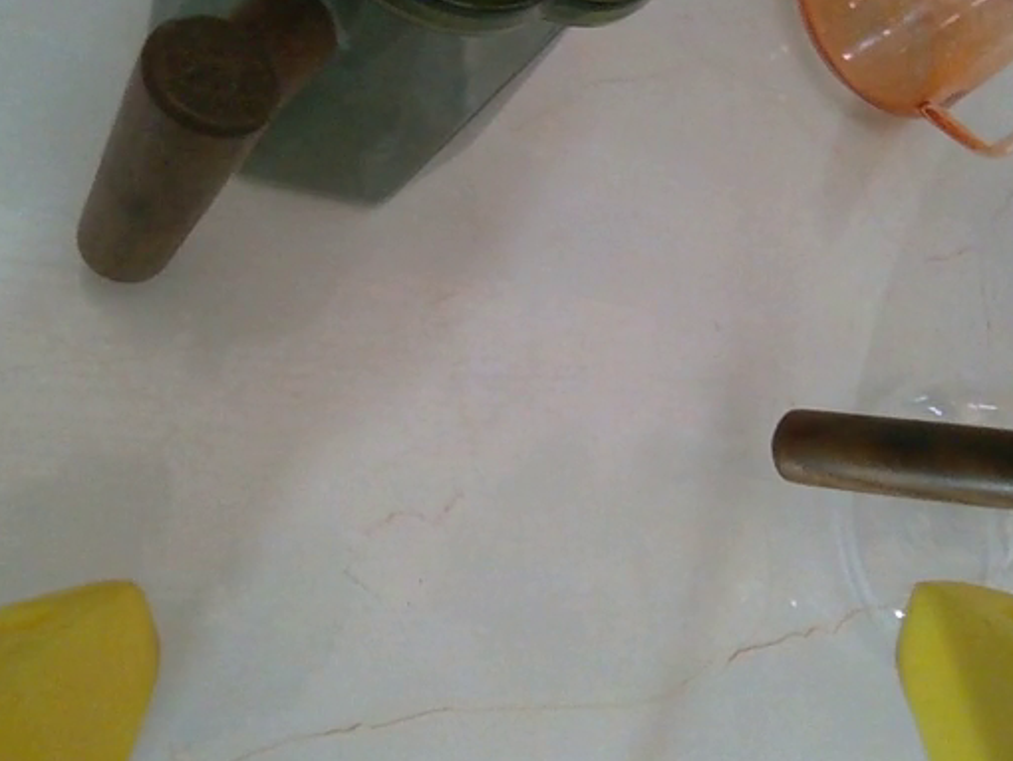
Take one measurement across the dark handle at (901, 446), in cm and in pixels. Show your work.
Real size ≈ 2.0 cm
Opposite edges: (896, 495), (904, 419)
Apparent size = √((904 - 896)² + (495 - 419)²) = 76 px
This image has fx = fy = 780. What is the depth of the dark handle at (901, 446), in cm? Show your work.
Distance = focal length × real size / apparent size = 780 × 2.0 / 76 = 20.5 cm
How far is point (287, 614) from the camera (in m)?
0.186
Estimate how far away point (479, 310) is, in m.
0.224
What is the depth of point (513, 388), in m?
0.225
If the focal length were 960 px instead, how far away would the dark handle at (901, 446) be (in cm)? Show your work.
Distance = focal length × real size / apparent size = 960 × 2.0 / 76 = 25.3 cm
